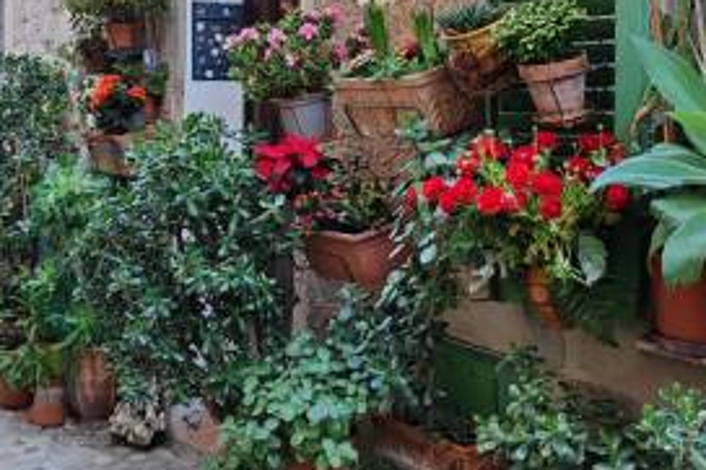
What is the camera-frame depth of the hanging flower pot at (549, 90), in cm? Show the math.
Opposite edges: (563, 58), (562, 127)
Physical span across the view ≈ 14.4 cm
Span in the image = sqrt((563 - 562)^2 + (127 - 58)^2) = 69 px
Focal length ≈ 1190 px
Distance = focal length * physical span / span in the image = 1190 * 14.4 / 69 = 248.3 cm
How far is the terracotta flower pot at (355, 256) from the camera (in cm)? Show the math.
Opposite edges: (306, 258), (394, 258)
Physical span across the view ≈ 22.2 cm
Span in the image = 394 - 306 = 88 px
Distance = focal length * physical span / span in the image = 1190 * 22.2 / 88 = 300.2 cm
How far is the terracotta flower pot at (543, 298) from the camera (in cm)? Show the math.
Opposite edges: (532, 268), (549, 326)
Physical span across the view ≈ 12.6 cm
Span in the image = sqrt((549 - 532)^2 + (326 - 268)^2) = 60 px
Distance = focal length * physical span / span in the image = 1190 * 12.6 / 60 = 249.9 cm
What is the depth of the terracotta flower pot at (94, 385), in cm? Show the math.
Opposite edges: (91, 348), (91, 423)
Physical span across the view ≈ 29.7 cm
Span in the image = 423 - 348 = 75 px
Distance = focal length * physical span / span in the image = 1190 * 29.7 / 75 = 471.2 cm
